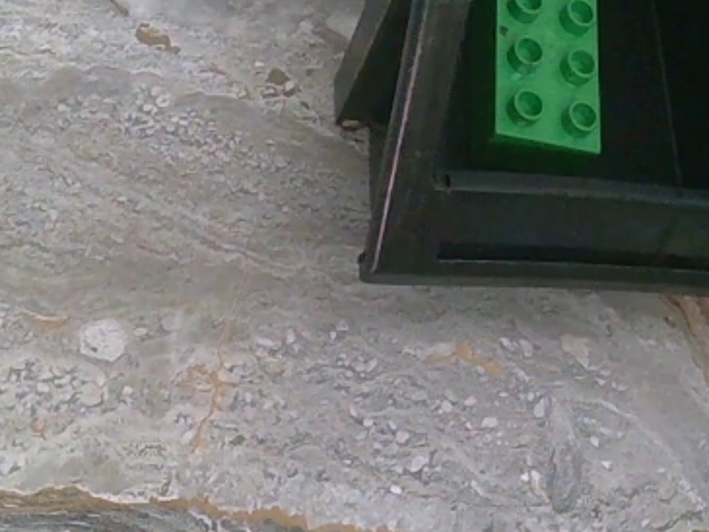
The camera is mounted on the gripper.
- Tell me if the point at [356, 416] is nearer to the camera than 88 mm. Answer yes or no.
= no
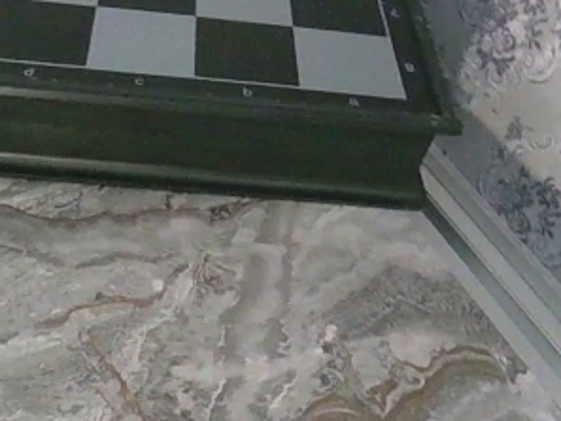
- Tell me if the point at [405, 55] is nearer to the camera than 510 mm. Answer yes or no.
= yes
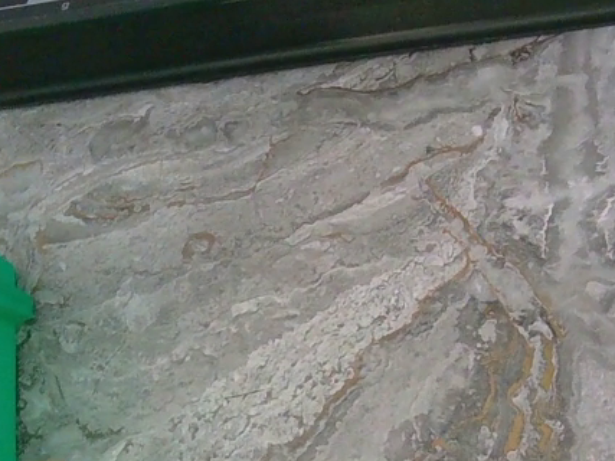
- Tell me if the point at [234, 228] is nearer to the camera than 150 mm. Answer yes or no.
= no
